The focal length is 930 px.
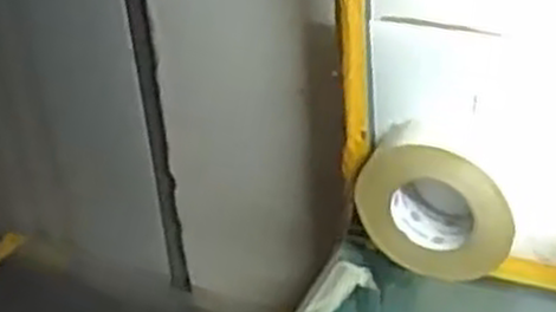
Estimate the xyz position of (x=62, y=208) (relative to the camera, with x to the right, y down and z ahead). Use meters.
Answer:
(-0.284, 0.068, 1.287)

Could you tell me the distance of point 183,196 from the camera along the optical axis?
112.3cm

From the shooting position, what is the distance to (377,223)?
84.6 centimetres

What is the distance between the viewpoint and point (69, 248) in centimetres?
130.5

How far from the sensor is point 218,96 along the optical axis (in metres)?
1.00

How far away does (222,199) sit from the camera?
3.548 feet

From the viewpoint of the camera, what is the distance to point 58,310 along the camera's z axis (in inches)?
50.86

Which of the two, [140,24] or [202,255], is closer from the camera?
[140,24]

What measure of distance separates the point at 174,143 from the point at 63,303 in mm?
343

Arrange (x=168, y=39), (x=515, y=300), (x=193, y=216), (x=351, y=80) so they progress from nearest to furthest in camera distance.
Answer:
(x=351, y=80) → (x=515, y=300) → (x=168, y=39) → (x=193, y=216)

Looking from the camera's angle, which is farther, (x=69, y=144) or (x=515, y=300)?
(x=69, y=144)

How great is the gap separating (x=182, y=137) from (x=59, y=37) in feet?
0.82

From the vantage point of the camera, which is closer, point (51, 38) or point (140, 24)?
point (140, 24)

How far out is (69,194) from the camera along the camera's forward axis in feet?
4.22

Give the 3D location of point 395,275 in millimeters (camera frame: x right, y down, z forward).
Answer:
(121, 123, 958)

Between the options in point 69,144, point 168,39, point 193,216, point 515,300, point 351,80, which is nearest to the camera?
point 351,80

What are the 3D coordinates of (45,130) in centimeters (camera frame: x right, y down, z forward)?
(-29.7, -3.4, 124.3)

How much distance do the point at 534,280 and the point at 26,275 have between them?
716mm

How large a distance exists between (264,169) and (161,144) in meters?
0.14

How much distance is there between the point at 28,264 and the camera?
50.86 inches

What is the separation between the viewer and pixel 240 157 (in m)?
1.04

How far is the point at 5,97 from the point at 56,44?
0.09 metres

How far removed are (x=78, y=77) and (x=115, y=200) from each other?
18.5 centimetres
